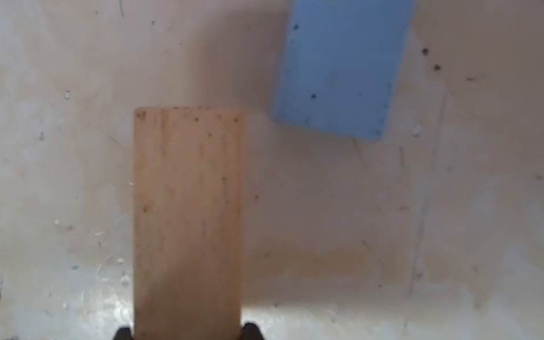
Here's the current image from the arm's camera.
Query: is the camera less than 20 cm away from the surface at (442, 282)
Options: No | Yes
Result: Yes
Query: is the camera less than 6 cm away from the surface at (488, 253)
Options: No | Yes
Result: No
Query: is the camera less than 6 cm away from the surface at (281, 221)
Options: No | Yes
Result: No
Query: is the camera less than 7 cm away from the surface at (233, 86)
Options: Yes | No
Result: No
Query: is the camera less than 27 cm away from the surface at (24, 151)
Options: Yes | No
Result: Yes
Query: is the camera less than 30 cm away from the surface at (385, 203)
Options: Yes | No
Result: Yes
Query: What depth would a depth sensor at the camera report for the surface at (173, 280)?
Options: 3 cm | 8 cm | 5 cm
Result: 8 cm
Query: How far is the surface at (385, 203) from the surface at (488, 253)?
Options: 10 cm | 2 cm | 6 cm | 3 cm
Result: 3 cm
